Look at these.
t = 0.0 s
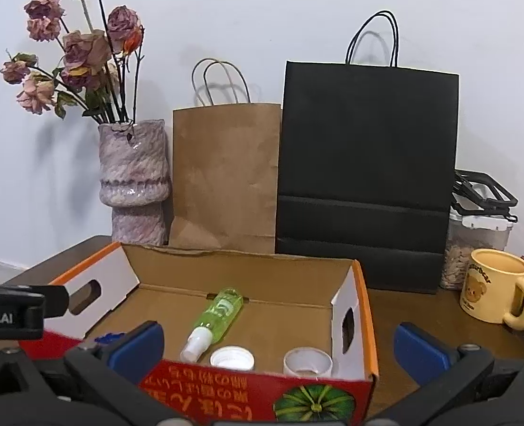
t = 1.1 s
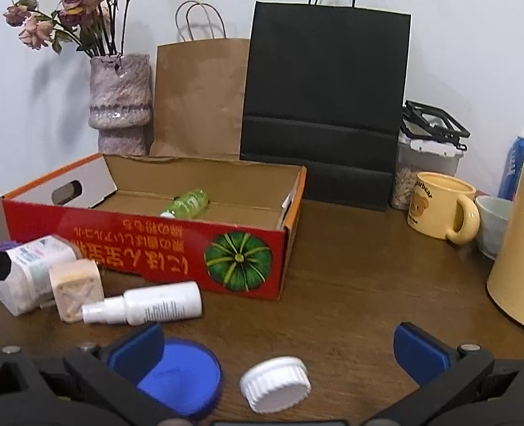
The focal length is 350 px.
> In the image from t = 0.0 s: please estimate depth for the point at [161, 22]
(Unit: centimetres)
62.3 centimeters.
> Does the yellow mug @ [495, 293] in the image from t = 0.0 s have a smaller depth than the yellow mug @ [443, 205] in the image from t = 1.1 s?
Yes.
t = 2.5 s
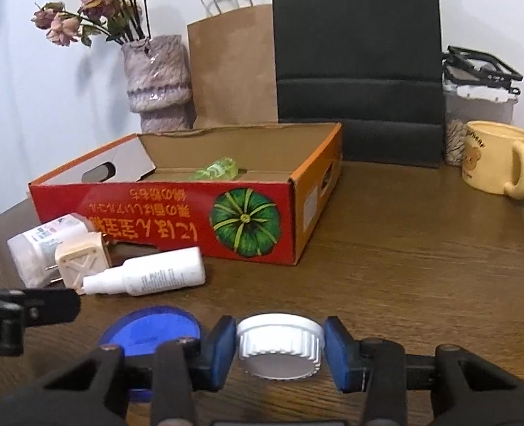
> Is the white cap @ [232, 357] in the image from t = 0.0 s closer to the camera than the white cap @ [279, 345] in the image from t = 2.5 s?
No.
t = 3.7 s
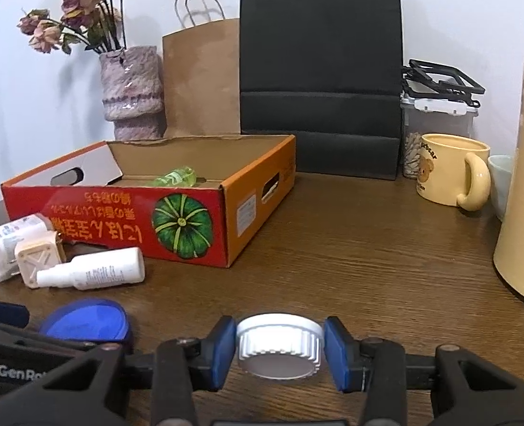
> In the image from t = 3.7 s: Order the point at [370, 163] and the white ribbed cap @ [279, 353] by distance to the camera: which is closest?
The white ribbed cap @ [279, 353].
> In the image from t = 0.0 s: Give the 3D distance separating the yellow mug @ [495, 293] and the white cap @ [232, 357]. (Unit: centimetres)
34.4 centimeters.
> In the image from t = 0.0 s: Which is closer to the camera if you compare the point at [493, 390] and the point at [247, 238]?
The point at [493, 390].
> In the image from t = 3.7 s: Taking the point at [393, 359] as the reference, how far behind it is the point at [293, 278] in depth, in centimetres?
19.6 centimeters.
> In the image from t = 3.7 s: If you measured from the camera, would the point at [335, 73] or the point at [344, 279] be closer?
The point at [344, 279].
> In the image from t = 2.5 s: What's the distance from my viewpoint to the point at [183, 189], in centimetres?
27.9 centimeters.
